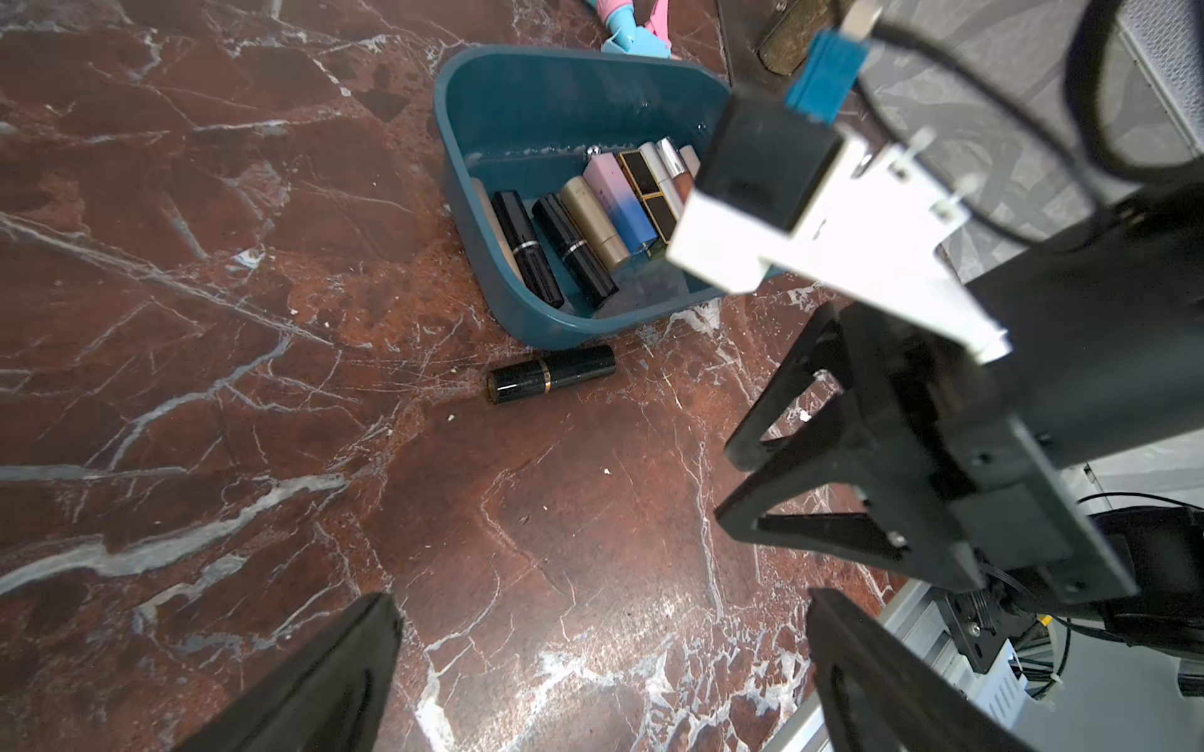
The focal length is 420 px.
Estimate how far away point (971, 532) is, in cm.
10.7
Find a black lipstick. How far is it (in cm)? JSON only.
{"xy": [552, 380], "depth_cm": 24.6}
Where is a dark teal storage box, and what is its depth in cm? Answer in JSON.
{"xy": [496, 86], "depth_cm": 25.0}
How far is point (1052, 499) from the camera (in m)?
0.10
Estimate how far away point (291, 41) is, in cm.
25.6
